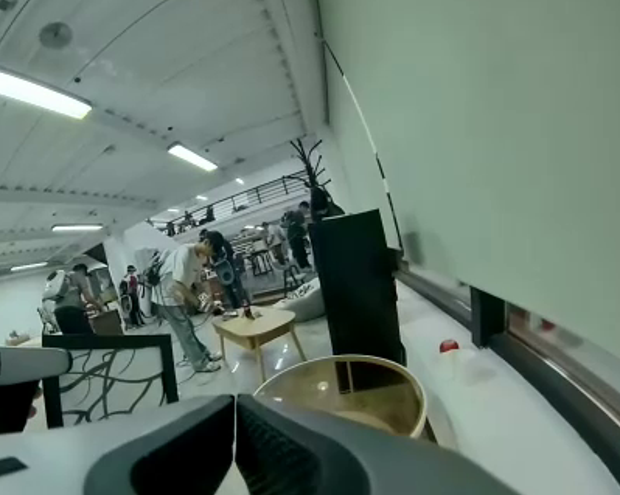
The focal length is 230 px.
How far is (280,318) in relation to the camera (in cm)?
176.1

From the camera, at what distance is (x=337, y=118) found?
2.699 metres

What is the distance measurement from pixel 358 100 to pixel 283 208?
3.471 meters

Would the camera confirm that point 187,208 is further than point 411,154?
Yes

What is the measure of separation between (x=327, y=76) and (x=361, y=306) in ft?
7.745

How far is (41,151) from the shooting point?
153.7 centimetres

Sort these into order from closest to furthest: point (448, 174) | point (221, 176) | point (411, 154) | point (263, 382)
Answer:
point (448, 174), point (411, 154), point (263, 382), point (221, 176)

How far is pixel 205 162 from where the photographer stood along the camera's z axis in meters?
3.320

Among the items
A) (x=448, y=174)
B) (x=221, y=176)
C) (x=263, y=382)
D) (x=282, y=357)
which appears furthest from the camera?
(x=221, y=176)

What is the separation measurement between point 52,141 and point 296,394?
341.2cm

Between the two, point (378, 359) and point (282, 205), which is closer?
point (378, 359)

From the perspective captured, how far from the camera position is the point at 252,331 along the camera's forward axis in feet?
5.268

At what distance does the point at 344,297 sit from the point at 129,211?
5137 mm

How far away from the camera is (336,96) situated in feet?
7.734

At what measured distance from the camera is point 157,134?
8.528 feet

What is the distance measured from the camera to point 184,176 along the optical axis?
4077mm

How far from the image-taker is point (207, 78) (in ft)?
6.956

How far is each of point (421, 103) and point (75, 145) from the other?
3330 mm

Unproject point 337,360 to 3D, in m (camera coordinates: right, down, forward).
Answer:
(0.146, 0.506, 1.018)

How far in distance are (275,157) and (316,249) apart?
148.30 inches

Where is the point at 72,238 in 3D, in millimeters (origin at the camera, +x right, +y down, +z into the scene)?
(-5207, -448, 3596)

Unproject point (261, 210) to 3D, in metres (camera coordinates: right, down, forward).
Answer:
(-0.985, -0.800, 4.929)

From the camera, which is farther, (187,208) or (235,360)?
(187,208)
